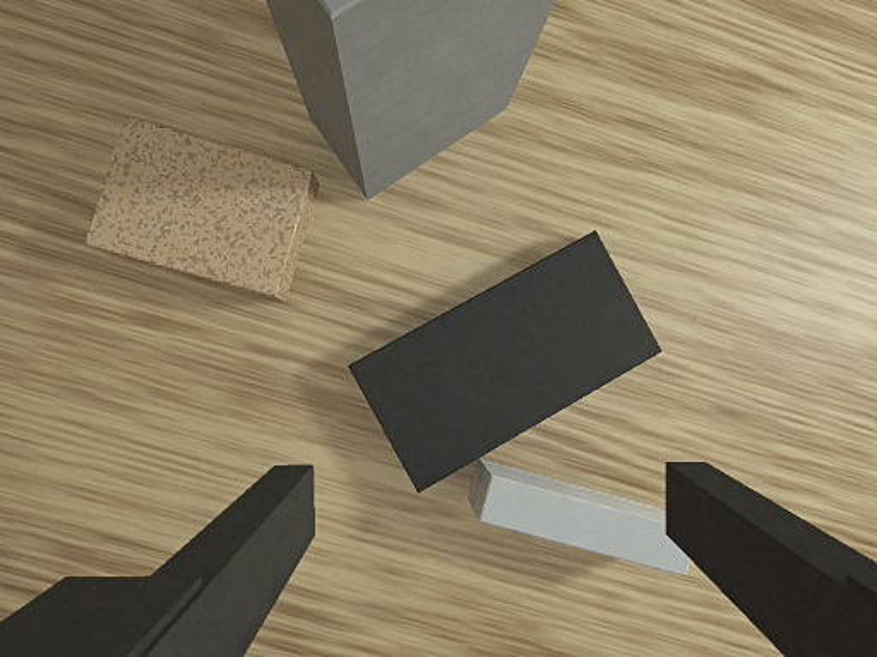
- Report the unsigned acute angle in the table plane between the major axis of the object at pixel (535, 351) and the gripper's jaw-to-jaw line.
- 28°
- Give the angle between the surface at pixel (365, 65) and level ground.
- 90°
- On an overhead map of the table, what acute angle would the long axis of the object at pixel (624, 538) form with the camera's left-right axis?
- 16°
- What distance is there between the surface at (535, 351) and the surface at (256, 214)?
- 148 millimeters
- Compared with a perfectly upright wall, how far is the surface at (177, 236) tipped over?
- 90°
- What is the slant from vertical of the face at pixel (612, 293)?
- 90°
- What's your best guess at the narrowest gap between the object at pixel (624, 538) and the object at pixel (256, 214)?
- 127 millimeters
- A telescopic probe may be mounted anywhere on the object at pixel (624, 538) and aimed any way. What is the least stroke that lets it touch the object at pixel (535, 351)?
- 4 millimeters
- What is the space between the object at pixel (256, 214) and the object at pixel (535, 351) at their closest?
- 46 millimeters
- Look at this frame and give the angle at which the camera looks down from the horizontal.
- 85°
